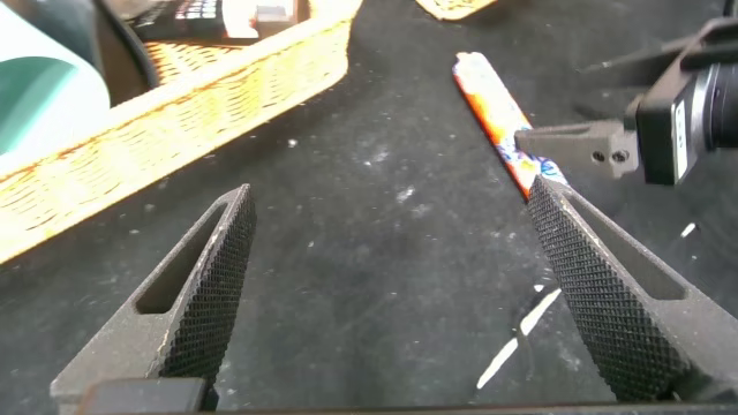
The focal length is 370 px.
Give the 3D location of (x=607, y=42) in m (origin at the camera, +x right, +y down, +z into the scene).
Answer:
(0.245, -0.164, 0.369)

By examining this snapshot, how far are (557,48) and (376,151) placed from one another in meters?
0.22

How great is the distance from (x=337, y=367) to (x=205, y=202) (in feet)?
0.43

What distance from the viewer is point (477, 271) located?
0.24m

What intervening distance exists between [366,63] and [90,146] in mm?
206

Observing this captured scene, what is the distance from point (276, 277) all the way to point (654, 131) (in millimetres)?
219

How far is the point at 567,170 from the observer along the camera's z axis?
294 mm

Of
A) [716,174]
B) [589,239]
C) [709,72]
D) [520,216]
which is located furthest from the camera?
[716,174]

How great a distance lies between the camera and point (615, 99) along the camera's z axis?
13.28 inches

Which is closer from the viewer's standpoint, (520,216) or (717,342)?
(717,342)

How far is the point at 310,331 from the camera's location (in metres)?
0.22

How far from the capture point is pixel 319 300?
22.5 cm

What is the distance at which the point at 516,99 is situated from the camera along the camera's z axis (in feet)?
1.04

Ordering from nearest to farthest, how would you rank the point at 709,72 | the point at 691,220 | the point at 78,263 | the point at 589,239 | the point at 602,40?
the point at 589,239 → the point at 709,72 → the point at 78,263 → the point at 691,220 → the point at 602,40

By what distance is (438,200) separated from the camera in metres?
0.26

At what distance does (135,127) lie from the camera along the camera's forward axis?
19.5 cm

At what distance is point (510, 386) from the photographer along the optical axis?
0.705ft

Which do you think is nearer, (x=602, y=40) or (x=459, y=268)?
(x=459, y=268)

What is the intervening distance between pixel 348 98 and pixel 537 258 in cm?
18.1

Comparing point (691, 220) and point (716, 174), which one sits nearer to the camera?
point (691, 220)

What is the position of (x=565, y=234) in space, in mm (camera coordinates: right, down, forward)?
(52, 7, 94)

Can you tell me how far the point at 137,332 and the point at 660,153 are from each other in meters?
0.23

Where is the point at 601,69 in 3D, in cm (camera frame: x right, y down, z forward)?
(18.1, -10.3, 28.0)
